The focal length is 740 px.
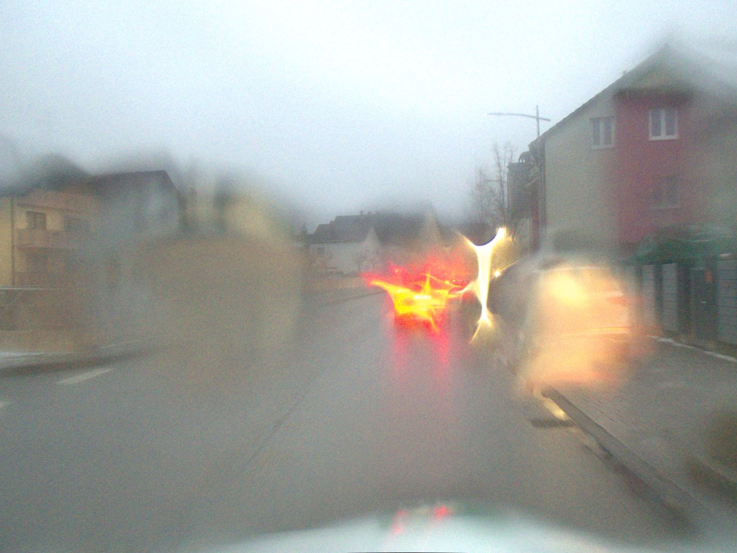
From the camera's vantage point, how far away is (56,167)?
53.7 meters

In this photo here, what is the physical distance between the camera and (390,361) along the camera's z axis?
13.7 m

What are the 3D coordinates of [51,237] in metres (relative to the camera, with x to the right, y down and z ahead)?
(-21.59, -2.55, 51.81)

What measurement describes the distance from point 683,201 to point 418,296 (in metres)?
14.2

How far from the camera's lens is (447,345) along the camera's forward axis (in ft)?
74.0

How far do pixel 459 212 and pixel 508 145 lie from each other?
45.5 ft

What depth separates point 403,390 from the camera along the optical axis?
33.2ft

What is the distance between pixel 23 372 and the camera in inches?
427

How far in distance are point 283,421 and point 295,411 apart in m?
0.69

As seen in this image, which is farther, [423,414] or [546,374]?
[546,374]

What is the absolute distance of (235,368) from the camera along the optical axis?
1171cm

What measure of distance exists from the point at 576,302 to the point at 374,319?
1036 centimetres

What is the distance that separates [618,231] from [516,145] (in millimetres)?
9940

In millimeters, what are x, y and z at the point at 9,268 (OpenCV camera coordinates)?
(-23879, -497, 50793)

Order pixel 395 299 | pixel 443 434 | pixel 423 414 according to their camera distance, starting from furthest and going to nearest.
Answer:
pixel 395 299
pixel 423 414
pixel 443 434

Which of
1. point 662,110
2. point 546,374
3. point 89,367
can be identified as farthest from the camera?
point 662,110

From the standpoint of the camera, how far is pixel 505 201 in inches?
980

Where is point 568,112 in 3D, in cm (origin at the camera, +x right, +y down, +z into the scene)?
(895, -697, 3279)

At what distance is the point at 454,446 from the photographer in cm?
682

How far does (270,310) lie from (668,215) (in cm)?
1647

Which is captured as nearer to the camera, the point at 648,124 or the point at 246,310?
the point at 246,310

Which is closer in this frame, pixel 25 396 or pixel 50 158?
pixel 25 396

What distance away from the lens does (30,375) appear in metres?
10.8
